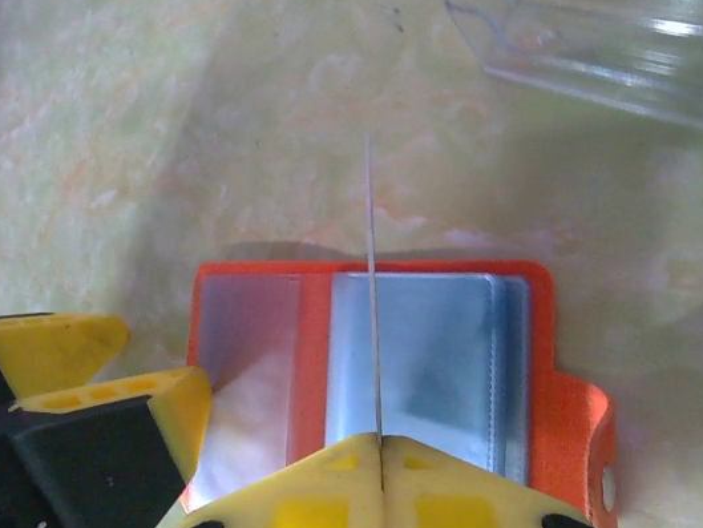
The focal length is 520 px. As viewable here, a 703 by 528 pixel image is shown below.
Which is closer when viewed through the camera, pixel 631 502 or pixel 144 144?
pixel 631 502

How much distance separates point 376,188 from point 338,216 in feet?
0.064

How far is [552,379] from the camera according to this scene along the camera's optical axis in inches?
5.34

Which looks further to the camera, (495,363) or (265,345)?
(265,345)

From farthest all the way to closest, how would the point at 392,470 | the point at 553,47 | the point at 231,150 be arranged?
the point at 231,150 → the point at 553,47 → the point at 392,470

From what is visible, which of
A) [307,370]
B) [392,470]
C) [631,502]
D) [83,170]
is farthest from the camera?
[83,170]

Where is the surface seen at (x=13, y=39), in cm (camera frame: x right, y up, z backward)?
(-27.2, 18.1, -42.3)

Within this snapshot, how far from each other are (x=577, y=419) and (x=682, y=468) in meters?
0.026

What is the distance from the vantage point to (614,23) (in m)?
0.138

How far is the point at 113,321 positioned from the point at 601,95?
0.246m

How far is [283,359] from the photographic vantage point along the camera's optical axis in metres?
0.190

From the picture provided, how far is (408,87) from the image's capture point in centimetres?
18.0

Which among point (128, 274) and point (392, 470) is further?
point (128, 274)

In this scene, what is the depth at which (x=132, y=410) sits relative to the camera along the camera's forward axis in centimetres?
16.4

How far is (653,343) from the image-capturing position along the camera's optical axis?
126 mm

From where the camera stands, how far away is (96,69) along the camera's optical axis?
0.329 meters

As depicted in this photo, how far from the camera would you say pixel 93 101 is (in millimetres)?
328

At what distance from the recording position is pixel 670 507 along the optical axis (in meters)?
0.121

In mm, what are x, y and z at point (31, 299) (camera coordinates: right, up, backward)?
(-219, -25, -361)

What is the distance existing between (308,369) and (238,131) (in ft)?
0.382

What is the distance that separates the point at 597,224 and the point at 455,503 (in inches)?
3.74

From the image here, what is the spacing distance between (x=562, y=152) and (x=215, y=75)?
6.86 inches

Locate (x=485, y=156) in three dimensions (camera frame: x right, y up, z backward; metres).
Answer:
(0.042, 0.034, -0.159)
